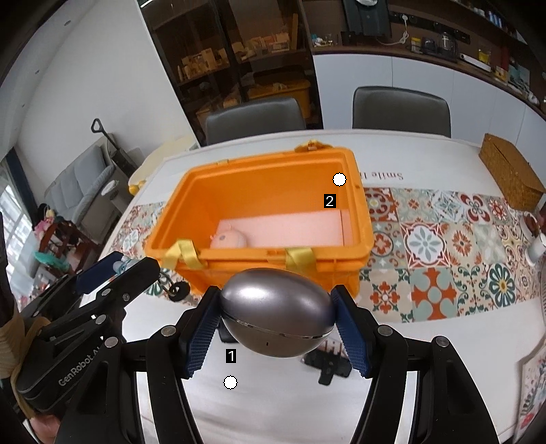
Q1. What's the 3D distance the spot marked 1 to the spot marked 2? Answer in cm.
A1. About 36.5 cm.

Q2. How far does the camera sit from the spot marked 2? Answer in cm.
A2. It's roughly 32.4 cm from the lens.

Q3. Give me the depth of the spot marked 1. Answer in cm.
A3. Looks like 26.0 cm.

